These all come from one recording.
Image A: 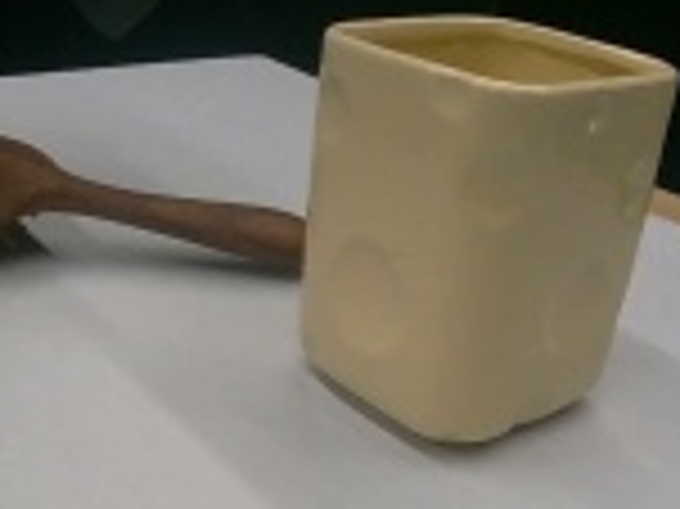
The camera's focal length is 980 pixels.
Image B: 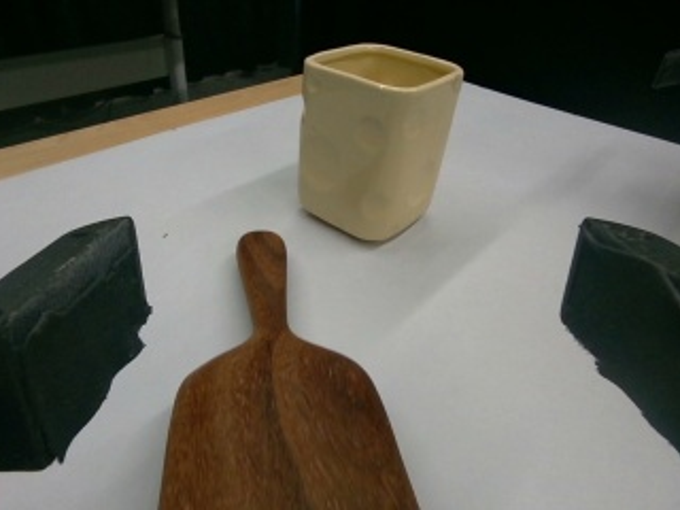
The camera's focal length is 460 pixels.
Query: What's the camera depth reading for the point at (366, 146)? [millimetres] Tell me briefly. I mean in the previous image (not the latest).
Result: Somewhere near 273 millimeters.
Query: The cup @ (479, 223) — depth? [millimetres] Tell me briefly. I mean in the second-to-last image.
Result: About 253 millimeters from the camera.
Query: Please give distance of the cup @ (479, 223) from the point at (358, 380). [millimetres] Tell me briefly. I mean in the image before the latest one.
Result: It's about 70 millimeters.
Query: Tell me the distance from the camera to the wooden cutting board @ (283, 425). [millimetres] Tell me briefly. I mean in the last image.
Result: Looks like 155 millimeters.
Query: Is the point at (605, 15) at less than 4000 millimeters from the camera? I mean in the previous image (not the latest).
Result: yep
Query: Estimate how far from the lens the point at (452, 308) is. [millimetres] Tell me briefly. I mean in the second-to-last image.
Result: About 263 millimeters from the camera.
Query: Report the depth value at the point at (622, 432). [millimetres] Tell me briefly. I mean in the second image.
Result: The camera is 222 millimeters from the point at (622, 432).
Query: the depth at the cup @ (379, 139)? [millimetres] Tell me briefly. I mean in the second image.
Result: Close to 269 millimeters.
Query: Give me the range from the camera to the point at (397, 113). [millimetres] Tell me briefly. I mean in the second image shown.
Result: Depth: 257 millimeters.
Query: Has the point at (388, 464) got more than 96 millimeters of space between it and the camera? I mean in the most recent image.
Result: yep
